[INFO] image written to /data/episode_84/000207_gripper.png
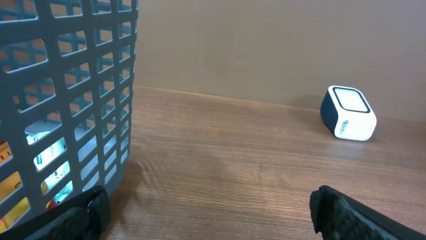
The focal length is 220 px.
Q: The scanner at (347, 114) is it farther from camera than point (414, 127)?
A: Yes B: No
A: B
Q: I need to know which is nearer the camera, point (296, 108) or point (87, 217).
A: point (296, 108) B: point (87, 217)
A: B
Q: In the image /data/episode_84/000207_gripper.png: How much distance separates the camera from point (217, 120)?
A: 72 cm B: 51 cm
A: B
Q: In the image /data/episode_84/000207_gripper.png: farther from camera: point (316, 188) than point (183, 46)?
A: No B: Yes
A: A
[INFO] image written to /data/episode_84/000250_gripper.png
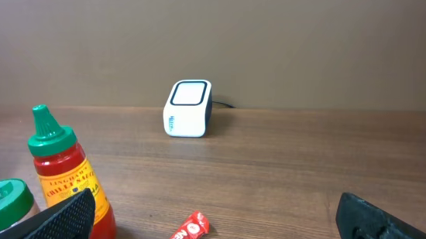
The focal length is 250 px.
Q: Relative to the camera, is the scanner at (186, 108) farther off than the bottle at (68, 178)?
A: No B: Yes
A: B
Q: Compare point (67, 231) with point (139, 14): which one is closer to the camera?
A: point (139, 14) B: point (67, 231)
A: B
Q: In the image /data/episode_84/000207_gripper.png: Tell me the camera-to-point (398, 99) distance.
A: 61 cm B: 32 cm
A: A
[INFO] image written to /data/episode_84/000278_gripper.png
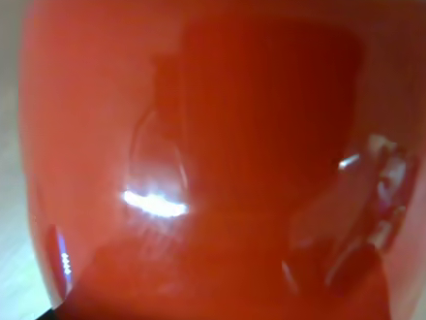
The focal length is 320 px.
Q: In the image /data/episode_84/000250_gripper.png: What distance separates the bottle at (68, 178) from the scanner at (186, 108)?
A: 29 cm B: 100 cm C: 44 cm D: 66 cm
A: A
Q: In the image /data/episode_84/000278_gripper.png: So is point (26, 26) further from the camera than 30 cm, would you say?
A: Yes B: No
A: B
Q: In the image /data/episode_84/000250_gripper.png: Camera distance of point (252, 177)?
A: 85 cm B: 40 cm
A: B
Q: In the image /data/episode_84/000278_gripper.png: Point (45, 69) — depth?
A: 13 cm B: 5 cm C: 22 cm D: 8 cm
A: A
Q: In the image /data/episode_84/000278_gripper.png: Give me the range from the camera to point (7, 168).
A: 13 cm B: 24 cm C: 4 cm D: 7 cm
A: A
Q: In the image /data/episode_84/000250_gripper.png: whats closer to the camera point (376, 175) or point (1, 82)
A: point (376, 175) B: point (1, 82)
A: A
